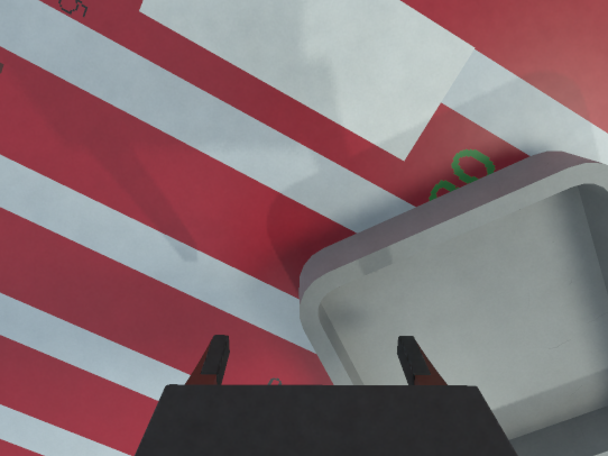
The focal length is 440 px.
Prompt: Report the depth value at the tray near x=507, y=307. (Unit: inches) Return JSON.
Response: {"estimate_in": 7.0}

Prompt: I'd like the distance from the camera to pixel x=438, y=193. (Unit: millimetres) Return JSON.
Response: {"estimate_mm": 164}

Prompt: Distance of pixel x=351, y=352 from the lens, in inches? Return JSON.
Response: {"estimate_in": 7.2}

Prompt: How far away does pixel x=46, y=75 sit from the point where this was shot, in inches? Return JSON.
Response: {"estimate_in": 5.8}

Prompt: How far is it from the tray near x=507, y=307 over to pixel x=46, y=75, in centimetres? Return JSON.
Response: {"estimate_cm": 19.1}

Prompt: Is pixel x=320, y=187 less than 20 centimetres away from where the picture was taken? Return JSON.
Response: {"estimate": true}

